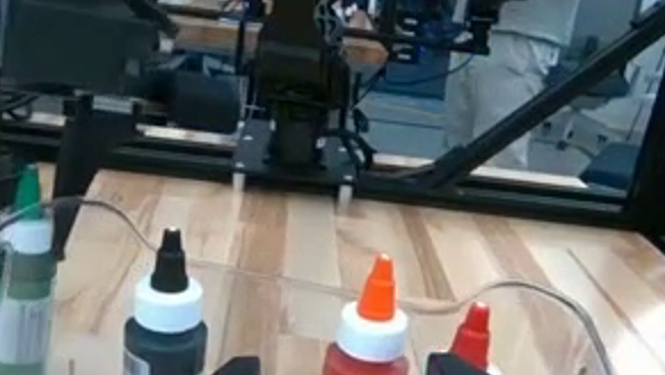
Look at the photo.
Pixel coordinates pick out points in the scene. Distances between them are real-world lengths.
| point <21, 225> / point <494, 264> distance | 431 millimeters |
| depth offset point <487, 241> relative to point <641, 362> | 194 millimeters |
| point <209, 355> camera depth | 439 millimeters |
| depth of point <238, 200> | 720 millimeters |
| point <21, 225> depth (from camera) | 351 millimeters |
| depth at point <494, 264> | 662 millimeters |
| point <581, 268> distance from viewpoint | 683 millimeters |
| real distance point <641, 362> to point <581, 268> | 172 millimeters |
